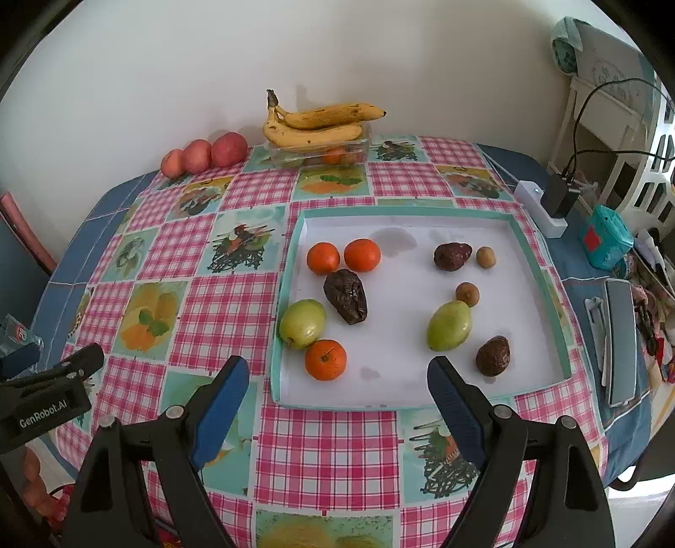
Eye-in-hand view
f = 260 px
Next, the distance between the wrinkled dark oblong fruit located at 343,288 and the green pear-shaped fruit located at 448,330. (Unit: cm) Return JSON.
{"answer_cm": 10.4}
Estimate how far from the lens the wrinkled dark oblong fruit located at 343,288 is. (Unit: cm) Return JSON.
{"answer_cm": 24.3}
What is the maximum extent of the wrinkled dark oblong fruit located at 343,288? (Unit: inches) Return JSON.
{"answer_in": 2.1}
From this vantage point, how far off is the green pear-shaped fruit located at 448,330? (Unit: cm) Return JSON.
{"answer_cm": 20.6}
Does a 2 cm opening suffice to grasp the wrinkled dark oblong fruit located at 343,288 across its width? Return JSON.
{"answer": false}
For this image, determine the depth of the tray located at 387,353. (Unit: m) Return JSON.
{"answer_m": 0.233}
